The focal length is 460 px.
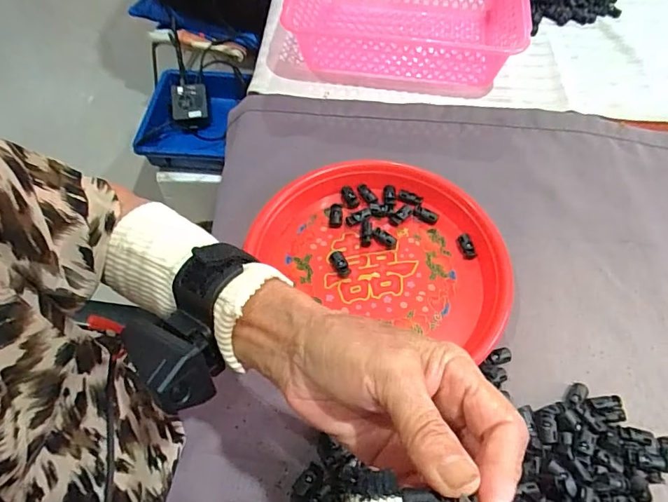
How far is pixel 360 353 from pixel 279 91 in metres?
0.501

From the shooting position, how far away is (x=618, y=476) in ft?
1.179

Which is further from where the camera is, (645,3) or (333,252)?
(645,3)

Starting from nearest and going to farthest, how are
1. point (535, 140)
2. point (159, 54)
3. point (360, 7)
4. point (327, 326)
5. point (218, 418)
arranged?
point (327, 326) < point (218, 418) < point (535, 140) < point (360, 7) < point (159, 54)

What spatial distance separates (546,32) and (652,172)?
0.276m

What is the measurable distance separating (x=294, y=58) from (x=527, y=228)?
0.398 meters

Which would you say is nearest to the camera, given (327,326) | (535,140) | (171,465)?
(327,326)

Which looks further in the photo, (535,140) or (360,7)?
(360,7)

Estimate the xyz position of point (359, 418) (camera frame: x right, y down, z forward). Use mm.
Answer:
(12, 80, 221)

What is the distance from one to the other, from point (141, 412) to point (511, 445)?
0.305 m

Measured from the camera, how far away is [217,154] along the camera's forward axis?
35.78 inches

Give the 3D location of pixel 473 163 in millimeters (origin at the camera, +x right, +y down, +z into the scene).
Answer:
(168, -105, 556)

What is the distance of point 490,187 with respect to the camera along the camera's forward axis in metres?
0.535

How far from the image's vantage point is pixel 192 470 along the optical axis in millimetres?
376

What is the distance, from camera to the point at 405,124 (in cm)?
58.8

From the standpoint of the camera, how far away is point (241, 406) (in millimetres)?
406

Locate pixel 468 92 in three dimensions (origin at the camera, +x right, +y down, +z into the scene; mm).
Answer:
(183, -217, 630)

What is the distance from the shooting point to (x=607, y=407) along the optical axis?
39.9cm

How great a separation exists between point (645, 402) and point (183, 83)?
961 mm

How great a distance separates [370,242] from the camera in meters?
0.487

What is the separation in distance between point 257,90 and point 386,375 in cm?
52.2

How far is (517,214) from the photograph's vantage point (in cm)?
51.9

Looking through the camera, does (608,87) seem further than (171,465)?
Yes
